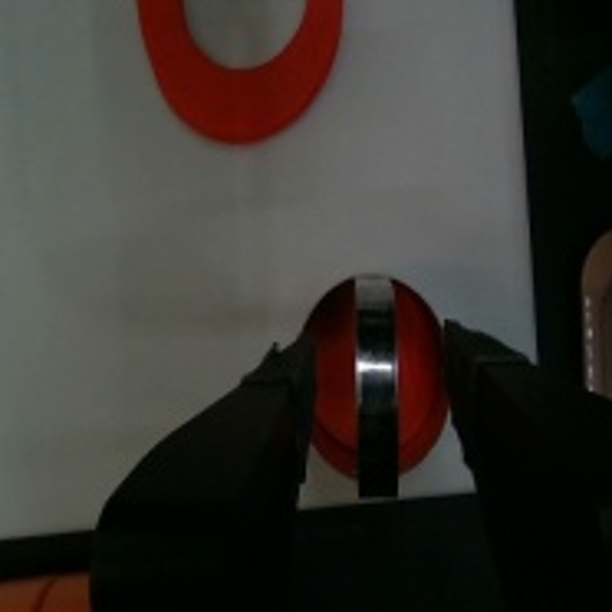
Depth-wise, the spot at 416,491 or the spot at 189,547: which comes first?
The spot at 189,547

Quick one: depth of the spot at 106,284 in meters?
Approximately 0.203 m

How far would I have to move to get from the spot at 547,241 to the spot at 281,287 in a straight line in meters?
Approximately 0.103 m

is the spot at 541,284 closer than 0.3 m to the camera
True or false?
True

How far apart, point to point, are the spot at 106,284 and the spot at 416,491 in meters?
Approximately 0.132 m

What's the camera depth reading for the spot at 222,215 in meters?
Approximately 0.197 m

